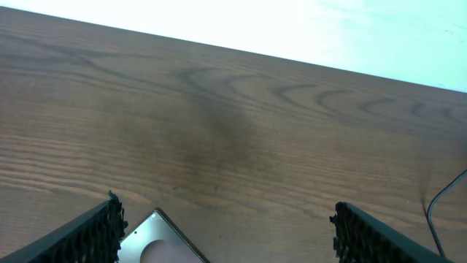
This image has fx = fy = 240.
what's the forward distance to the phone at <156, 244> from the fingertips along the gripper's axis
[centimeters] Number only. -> 14.8
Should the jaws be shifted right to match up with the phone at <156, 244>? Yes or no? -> no
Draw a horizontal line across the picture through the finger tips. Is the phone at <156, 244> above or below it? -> below
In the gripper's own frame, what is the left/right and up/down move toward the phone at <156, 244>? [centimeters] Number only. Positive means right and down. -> -10.6, 20.4
